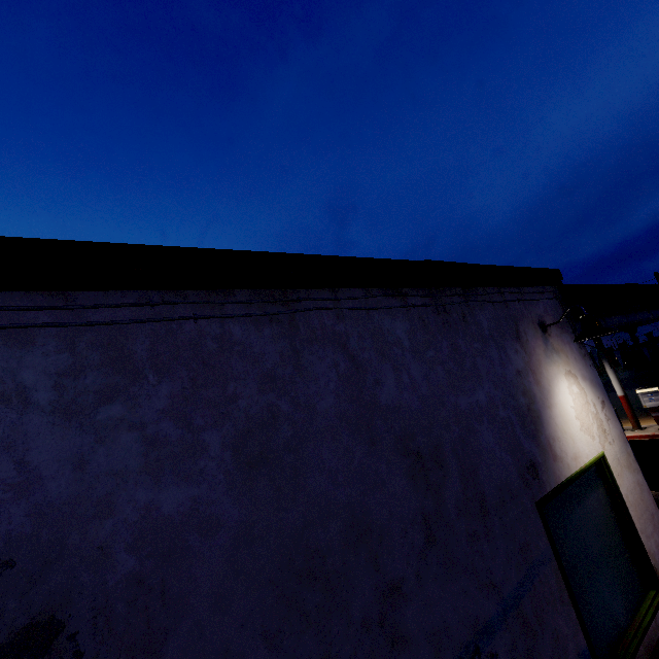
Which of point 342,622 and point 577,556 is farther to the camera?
point 577,556

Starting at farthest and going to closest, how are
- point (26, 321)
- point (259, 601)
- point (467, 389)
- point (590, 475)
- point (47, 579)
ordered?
point (590, 475), point (467, 389), point (259, 601), point (26, 321), point (47, 579)

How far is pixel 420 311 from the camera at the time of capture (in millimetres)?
3225

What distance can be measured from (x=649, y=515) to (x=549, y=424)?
210 centimetres

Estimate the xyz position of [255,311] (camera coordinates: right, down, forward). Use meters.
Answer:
(-0.52, -0.13, 2.31)

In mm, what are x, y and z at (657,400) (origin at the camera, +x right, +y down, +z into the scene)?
(12091, 2601, 12148)

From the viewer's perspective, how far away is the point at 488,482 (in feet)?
9.58

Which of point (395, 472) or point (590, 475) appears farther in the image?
point (590, 475)

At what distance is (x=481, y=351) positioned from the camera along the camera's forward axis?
3518mm

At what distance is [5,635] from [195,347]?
1.38 m

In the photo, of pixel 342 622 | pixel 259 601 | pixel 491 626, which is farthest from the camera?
pixel 491 626

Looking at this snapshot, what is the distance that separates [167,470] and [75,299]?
1043 millimetres

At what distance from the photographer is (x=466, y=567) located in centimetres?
250

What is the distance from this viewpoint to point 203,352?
6.66 feet

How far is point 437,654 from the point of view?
84.7 inches

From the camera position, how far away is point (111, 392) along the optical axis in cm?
172

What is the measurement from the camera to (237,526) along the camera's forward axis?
1.81 m

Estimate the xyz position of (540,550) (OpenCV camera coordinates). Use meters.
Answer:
(1.89, 1.99, 2.96)

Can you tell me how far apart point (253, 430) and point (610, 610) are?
4.09m

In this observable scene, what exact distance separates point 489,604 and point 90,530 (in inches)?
109

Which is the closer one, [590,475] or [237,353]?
[237,353]

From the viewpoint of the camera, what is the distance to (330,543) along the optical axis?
6.69ft

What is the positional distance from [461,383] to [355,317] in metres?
1.29
